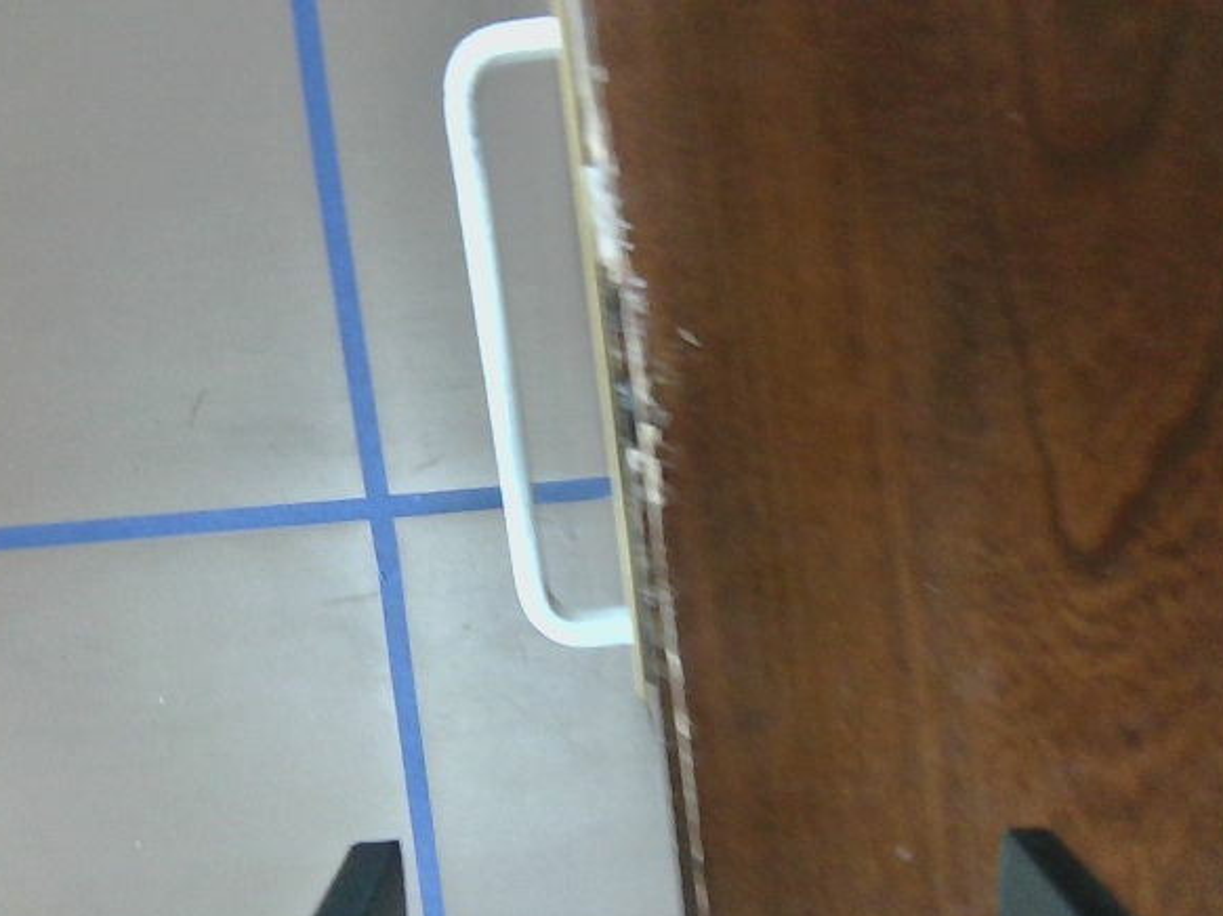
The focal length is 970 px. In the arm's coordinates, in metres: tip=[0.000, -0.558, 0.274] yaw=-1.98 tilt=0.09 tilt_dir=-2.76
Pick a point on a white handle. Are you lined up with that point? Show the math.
White handle: at (526, 40)
Going straight down, the gripper lands at: (653, 692)
Offset right in the picture ≈ -0.027 m
Offset up in the picture ≈ 0.160 m
Picture right, in the arm's axes = (cos(yaw), sin(yaw)) = (cos(-1.98), sin(-1.98)) = (-0.398, -0.917)
Picture up, in the arm's axes = (-sin(yaw), cos(yaw)) = (0.917, -0.398)
Move = offset right · picture right + offset up · picture up = -0.027 · (-0.398, -0.917) + 0.160 · (0.917, -0.398) = (0.157, -0.039) m
Goal = tip + move = (0.000, -0.558) + (0.157, -0.039) = (0.157, -0.597) m
Length of the move = √(0.157² + (-0.039)²) = 0.162 m
Lined up (within 0.02 m)? 0.162 ≥ 0.02, so no
